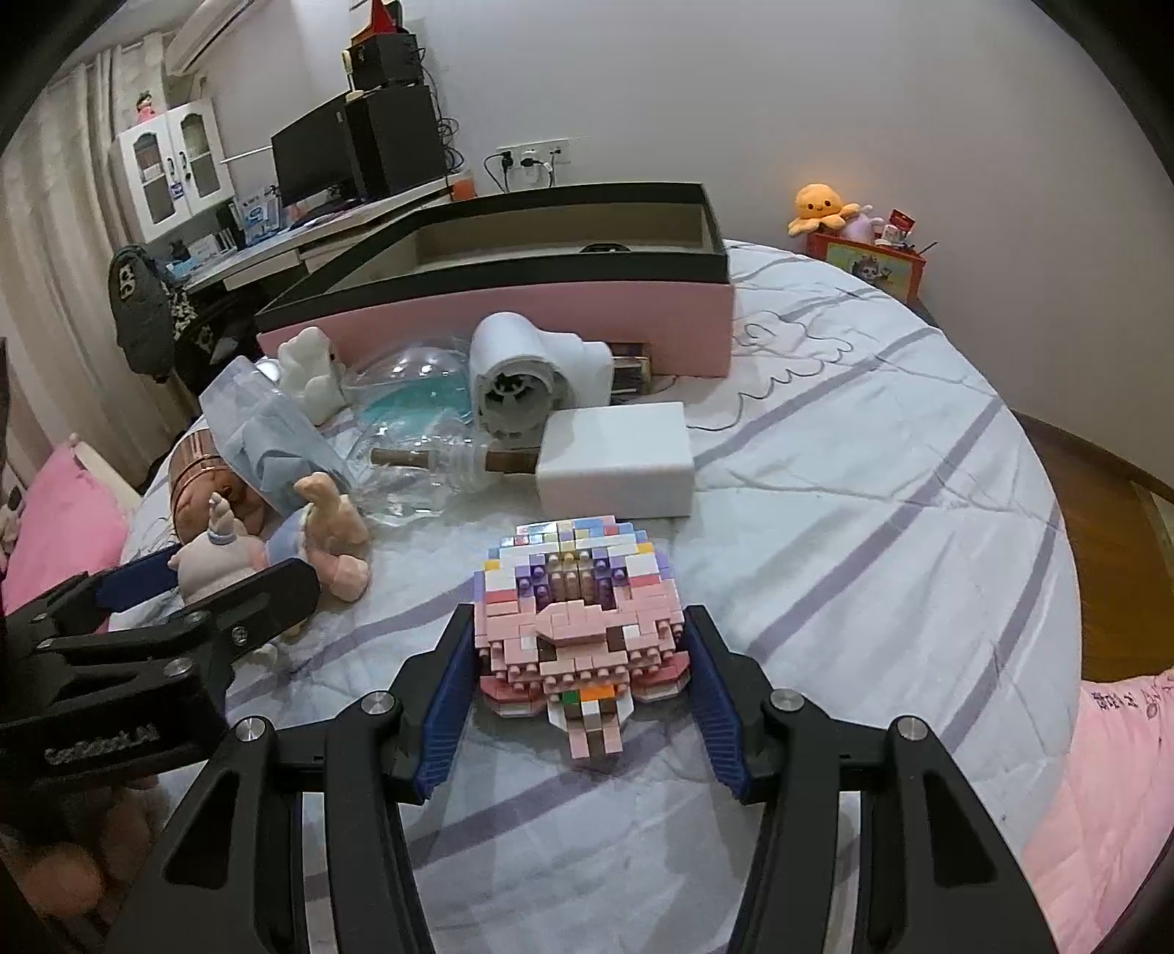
Does the brick-built toy measure less than 100 millimetres from side to side? (yes/no)
Answer: Yes.
Depth reading at the clutter located at column 817, row 203? Use millimetres. A rough figure will do.
Answer: About 853 millimetres.
which of the brick-built toy and the white charger block located at column 625, row 459 does the camera see from farther away
Answer: The white charger block.
